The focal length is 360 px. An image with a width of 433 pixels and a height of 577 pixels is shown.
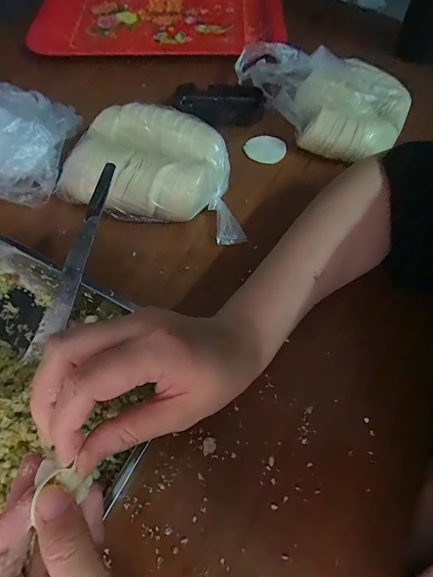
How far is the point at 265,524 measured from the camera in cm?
24.5

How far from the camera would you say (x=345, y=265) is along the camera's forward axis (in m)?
0.297

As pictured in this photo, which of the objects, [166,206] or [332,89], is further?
[332,89]

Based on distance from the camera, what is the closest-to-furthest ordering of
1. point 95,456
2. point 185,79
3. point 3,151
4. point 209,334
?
point 95,456
point 209,334
point 3,151
point 185,79

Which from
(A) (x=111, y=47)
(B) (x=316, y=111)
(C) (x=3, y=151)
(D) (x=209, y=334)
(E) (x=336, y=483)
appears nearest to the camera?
(D) (x=209, y=334)

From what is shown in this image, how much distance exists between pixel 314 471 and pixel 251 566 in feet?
0.243

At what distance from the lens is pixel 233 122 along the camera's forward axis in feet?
1.526

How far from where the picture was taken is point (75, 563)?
0.151m

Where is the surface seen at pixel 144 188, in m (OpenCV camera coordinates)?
(-0.067, -0.093, 0.334)

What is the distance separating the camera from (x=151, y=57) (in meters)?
0.512

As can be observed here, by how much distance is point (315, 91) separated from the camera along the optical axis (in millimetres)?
436

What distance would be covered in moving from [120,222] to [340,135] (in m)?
0.258

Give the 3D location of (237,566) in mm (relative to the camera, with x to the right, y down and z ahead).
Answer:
(14, 182, 234)

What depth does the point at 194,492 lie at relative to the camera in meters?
0.254

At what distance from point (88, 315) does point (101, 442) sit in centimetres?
14.3

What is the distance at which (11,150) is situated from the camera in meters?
0.341

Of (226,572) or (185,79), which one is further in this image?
(185,79)

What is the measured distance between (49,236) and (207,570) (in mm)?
327

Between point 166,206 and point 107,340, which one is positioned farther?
point 166,206

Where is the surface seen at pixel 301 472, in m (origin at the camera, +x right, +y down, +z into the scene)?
(0.062, 0.134, 0.261)

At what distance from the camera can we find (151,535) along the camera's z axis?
24.1 cm

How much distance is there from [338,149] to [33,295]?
0.358 m

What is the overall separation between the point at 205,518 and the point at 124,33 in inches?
27.09
